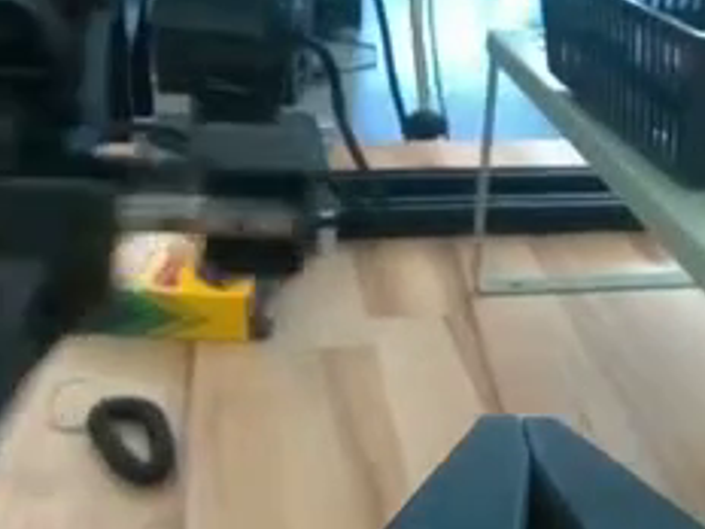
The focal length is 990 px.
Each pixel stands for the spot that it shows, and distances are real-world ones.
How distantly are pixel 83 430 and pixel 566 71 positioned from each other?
265mm

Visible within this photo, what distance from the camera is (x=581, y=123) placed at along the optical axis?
381mm

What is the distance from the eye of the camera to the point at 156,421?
44.7 cm

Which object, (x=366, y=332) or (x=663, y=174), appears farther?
(x=366, y=332)

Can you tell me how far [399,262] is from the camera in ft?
2.005

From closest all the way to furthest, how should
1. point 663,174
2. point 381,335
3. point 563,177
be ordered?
point 663,174, point 381,335, point 563,177

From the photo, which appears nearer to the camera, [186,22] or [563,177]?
[186,22]

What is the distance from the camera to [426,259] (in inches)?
24.26

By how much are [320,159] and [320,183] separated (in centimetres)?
1.1

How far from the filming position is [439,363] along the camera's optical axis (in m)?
0.505

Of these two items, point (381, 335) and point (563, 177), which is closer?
point (381, 335)

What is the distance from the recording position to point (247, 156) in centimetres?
27.0

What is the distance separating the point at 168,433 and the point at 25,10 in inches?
9.53

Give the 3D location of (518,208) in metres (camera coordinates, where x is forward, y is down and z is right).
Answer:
(0.652, -0.037, 0.111)

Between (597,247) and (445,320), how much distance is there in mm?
145

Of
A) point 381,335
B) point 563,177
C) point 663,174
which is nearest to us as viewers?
point 663,174

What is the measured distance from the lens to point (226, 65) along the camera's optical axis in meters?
0.574

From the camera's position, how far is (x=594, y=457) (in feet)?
0.295

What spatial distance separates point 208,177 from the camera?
281 millimetres

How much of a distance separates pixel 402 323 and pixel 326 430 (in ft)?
0.356

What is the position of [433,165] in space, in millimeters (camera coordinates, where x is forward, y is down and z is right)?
(719, -72, 60)

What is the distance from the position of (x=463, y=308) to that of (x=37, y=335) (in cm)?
33.2

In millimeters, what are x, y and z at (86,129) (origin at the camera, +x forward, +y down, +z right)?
(279, -37, -72)
